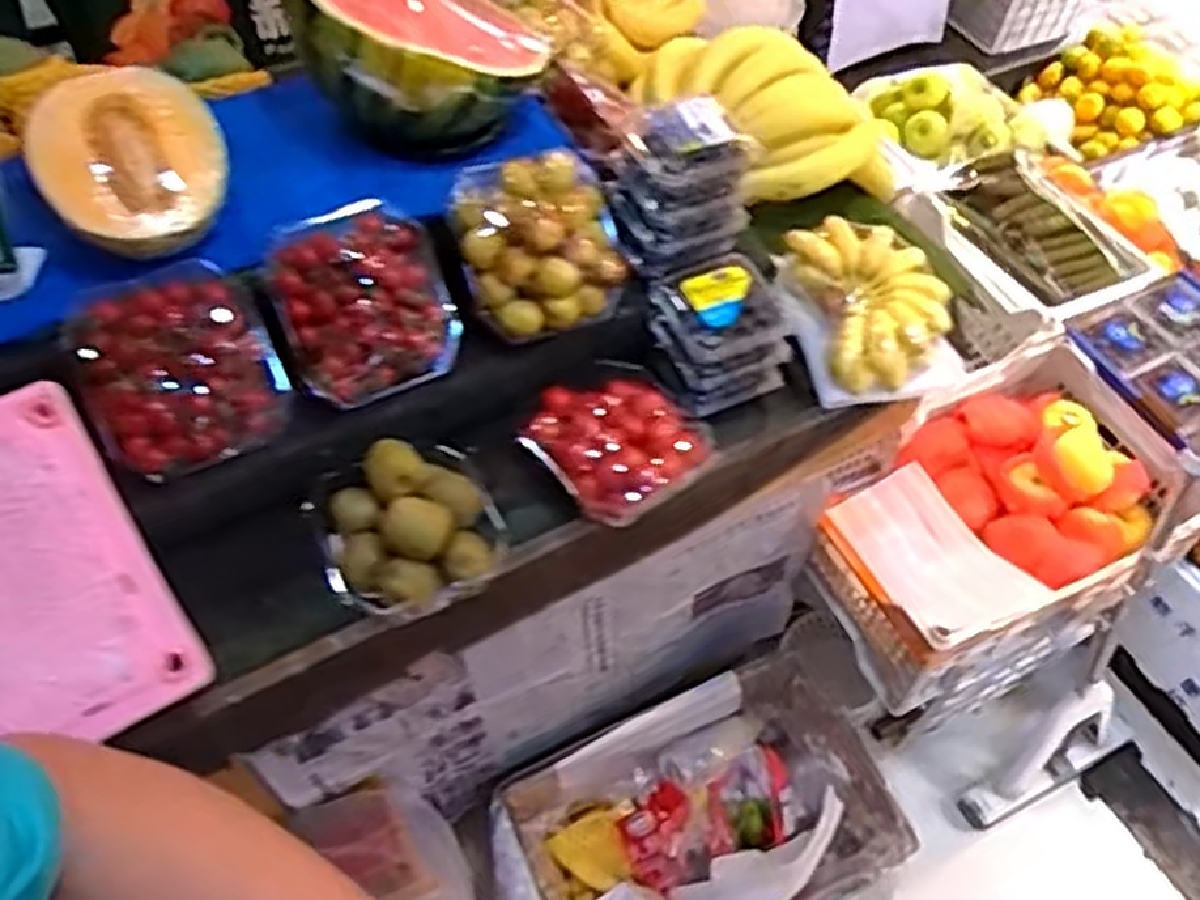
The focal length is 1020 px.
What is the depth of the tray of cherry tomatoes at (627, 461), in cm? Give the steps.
Edges: (553, 385), (660, 502)
True span ≈ 13.9 cm
Span in the image = √((660 - 553)² + (502 - 385)²) = 159 px
Distance = focal length × true span / span in the image = 1020 × 13.9 / 159 = 89.2 cm
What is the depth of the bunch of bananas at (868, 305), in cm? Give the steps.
Edges: (827, 215), (900, 388)
True span ≈ 18.5 cm
Span in the image = √((900 - 827)² + (388 - 215)²) = 188 px
Distance = focal length × true span / span in the image = 1020 × 18.5 / 188 = 100.4 cm
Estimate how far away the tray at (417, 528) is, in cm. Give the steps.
Edges: (325, 574), (492, 497)
True span ≈ 15.2 cm
Span in the image = √((492 - 325)² + (574 - 497)²) = 184 px
Distance = focal length × true span / span in the image = 1020 × 15.2 / 184 = 84.3 cm
